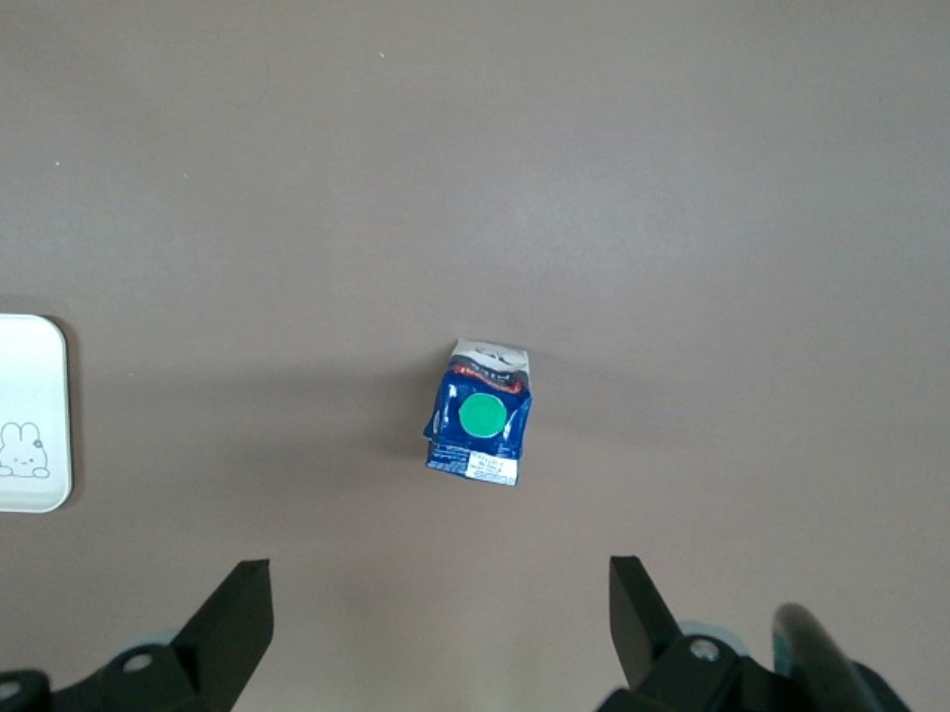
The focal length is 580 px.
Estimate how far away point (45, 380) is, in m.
0.618
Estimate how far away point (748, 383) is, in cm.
62.3
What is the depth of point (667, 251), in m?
0.605
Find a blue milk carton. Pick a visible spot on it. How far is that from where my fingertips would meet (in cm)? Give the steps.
Where the fingertips would meet: pixel (440, 567), depth ≈ 16.4 cm
Blue milk carton: pixel (472, 430), depth ≈ 42.0 cm
Ahead = object depth − fingertip depth = 42.0 − 16.4 = 25.6 cm
Right of the fingertips ≈ 0.7 cm
Down from the fingertips ≈ -0.7 cm
Total distance = √(ahead² + right² + down²) = √(25.6² + 0.7² + (-0.7)²) = 25.6 cm
